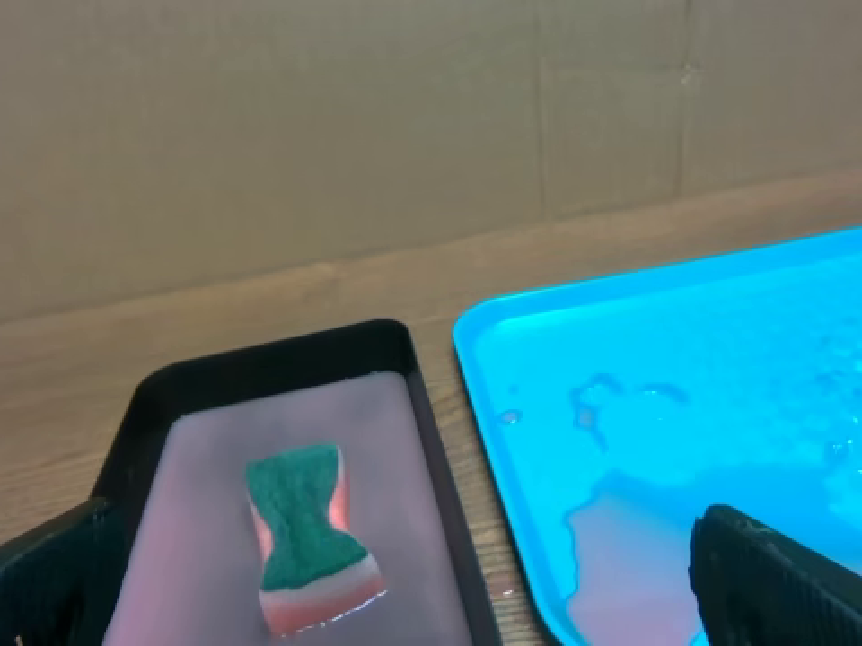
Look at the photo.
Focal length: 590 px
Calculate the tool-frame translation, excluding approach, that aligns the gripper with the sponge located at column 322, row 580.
3.9 centimeters left, then 13.9 centimeters down
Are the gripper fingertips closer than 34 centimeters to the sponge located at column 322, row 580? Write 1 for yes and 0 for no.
1
